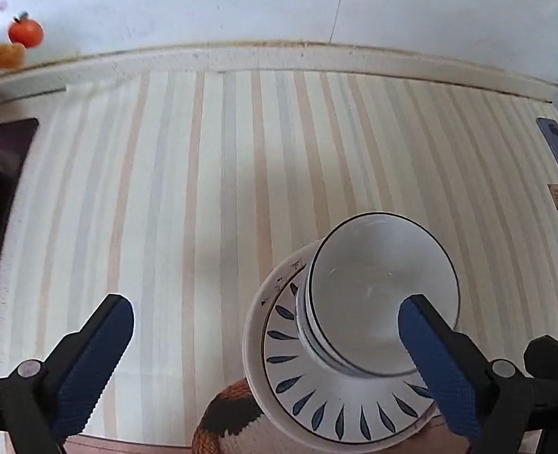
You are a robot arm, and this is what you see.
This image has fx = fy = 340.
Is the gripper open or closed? Open
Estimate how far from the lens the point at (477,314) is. Roughly 33 centimeters.
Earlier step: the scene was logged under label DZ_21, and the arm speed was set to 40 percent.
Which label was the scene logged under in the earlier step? The scene was logged under label DZ_21.
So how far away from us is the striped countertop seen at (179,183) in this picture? Looks like 36 centimeters.
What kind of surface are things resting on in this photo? A pale striped surface
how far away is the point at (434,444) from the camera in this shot It's roughly 27 centimeters from the lens.
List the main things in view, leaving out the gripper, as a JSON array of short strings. ["white bowl", "white plate with dark blue leaf pattern", "round red object", "striped surface"]
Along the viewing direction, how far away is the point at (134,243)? 33 centimeters from the camera.
